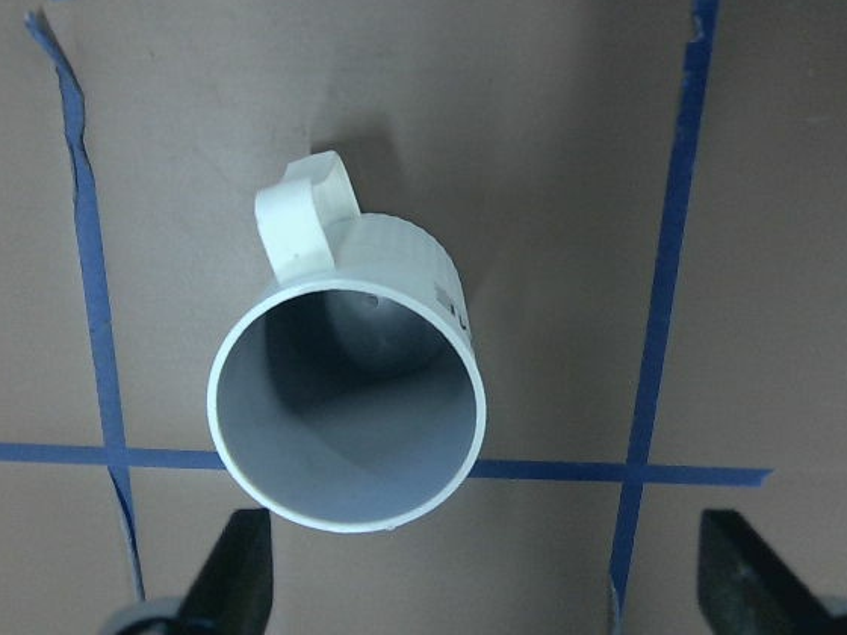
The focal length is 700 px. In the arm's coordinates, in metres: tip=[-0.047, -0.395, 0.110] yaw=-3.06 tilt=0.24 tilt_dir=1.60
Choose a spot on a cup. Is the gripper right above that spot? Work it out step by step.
Cup: at (339, 434)
Spot straight below the gripper: (472, 441)
Offset right in the picture ≈ -0.044 m
Offset up in the picture ≈ -0.025 m
Picture right, in the arm's axes = (cos(yaw), sin(yaw)) = (cos(-3.06), sin(-3.06)) = (-0.997, -0.082)
Picture up, in the arm's axes = (-sin(yaw), cos(yaw)) = (0.082, -0.997)
Move = offset right × picture right + offset up × picture up = -0.044 × (-0.997, -0.082) + (-0.025) × (0.082, -0.997) = (0.042, 0.029) m
Goal = tip + move = (-0.047, -0.395) + (0.042, 0.029) = (-0.005, -0.366) m
Distance to move = √(0.042² + 0.029²) = 0.051 m
Lined up (within 0.02 m)? 0.051 ≥ 0.02, so no
